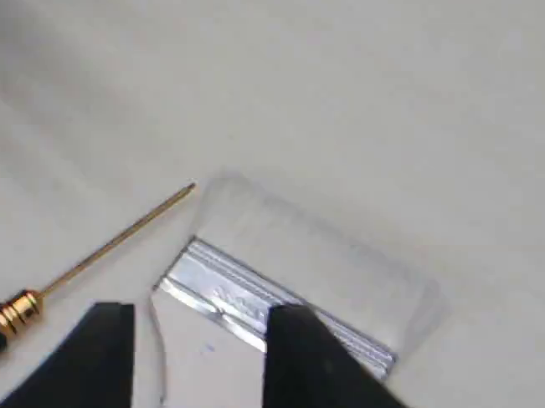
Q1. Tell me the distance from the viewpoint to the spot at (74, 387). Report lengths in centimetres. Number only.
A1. 8.5

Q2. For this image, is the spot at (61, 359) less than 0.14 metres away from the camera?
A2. Yes

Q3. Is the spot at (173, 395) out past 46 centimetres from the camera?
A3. No

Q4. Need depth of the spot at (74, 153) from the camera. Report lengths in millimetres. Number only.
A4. 331

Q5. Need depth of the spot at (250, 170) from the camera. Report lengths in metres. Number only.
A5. 0.340

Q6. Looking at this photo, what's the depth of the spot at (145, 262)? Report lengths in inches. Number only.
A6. 12.2

